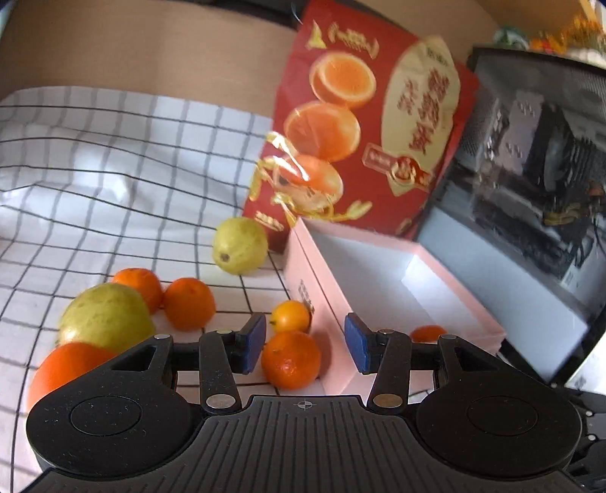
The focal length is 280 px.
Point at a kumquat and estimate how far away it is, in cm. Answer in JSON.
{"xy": [290, 316], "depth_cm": 23.7}
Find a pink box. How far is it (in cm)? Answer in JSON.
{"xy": [379, 273], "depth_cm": 39.9}
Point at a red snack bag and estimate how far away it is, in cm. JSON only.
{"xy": [364, 125], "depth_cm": 31.4}
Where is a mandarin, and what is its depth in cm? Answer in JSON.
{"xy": [291, 359], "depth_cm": 18.4}
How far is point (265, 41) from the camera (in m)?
0.31
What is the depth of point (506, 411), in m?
0.05
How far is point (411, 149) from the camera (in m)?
0.33
